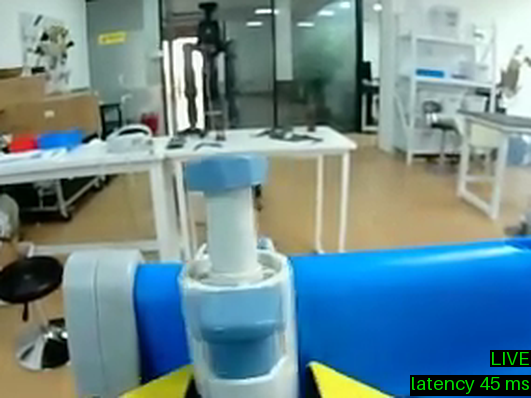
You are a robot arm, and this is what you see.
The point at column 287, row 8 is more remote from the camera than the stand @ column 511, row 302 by 5.11 metres.
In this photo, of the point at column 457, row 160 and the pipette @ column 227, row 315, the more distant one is the point at column 457, row 160.
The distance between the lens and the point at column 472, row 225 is 2.62 metres.
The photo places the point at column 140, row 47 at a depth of 5.22 metres.
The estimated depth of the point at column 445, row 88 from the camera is 4.18 metres.
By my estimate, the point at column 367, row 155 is 4.61 metres from the camera.
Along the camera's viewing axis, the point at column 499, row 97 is 4.21 metres out.
